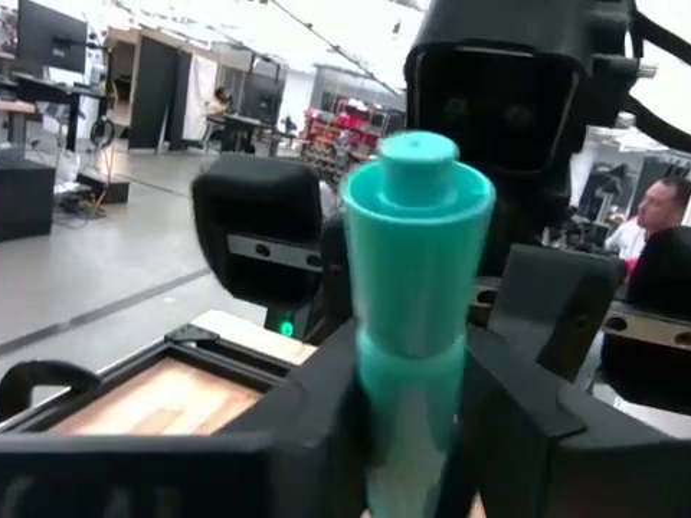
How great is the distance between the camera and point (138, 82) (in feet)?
16.089

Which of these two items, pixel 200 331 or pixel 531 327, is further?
pixel 200 331

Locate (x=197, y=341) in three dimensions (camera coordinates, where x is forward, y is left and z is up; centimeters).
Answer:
(74.1, 22.9, -12.9)

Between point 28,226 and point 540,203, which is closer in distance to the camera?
point 540,203

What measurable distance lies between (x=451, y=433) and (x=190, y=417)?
1.878 ft

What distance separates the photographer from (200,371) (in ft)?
2.284

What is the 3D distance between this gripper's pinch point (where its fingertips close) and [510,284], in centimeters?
3.9

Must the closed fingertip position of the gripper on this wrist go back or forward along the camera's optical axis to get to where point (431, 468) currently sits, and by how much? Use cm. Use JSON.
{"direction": "back", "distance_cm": 2.0}

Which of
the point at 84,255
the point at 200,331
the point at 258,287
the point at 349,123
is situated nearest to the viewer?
the point at 258,287

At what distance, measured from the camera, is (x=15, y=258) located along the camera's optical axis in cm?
295.9

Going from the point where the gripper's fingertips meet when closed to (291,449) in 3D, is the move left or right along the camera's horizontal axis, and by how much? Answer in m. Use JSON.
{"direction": "left", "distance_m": 0.022}

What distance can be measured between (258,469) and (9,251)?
3.689 m

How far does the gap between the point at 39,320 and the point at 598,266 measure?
274.1 centimetres

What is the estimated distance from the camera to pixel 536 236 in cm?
15.4

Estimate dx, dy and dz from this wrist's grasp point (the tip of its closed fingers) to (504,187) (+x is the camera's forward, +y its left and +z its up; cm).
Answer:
(4.3, -3.6, 4.4)

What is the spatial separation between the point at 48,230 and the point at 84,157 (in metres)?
1.434

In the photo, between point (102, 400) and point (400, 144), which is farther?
point (102, 400)

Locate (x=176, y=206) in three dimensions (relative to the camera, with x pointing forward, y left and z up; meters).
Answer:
(5.121, 1.805, 0.563)

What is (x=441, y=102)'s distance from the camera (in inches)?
5.68

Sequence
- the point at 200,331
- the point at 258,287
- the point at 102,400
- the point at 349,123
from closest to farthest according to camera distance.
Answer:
1. the point at 258,287
2. the point at 102,400
3. the point at 200,331
4. the point at 349,123

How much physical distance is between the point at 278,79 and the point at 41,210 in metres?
2.725

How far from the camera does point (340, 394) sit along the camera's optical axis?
0.226 ft

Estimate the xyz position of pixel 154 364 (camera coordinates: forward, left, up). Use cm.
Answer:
(68.3, 27.2, -15.2)

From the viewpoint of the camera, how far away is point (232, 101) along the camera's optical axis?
515.6cm

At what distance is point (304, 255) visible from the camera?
0.552ft

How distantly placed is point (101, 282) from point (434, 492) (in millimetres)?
3237

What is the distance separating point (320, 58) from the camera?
4972mm
